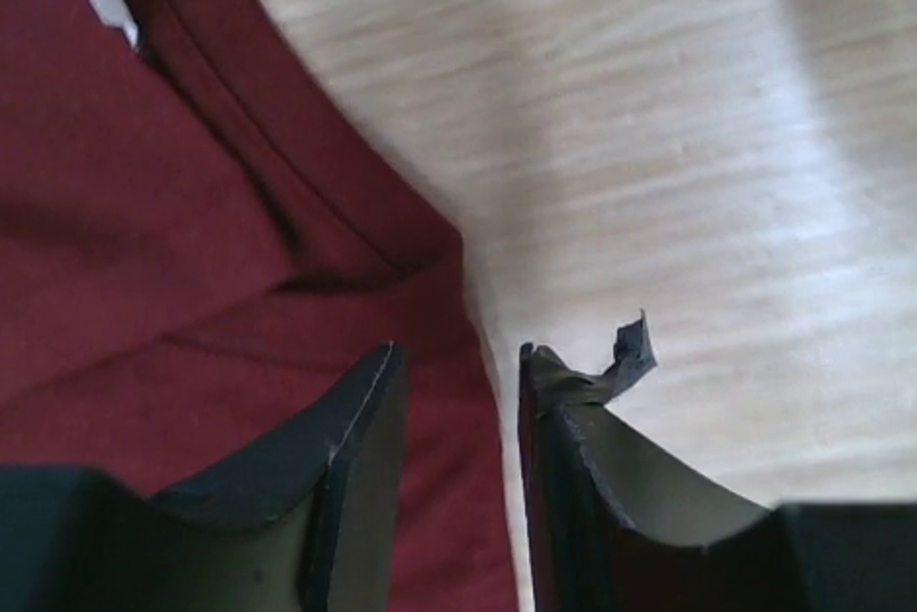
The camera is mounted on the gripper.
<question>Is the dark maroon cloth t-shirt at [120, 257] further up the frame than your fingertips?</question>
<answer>Yes.</answer>
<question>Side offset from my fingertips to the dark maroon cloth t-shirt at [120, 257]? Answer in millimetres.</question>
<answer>Best guess: 76mm to the left.</answer>
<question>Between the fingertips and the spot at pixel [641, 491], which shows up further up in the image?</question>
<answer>In the image, the fingertips appear further up.</answer>
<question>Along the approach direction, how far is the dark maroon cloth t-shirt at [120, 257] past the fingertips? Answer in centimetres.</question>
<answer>3.0cm more.</answer>
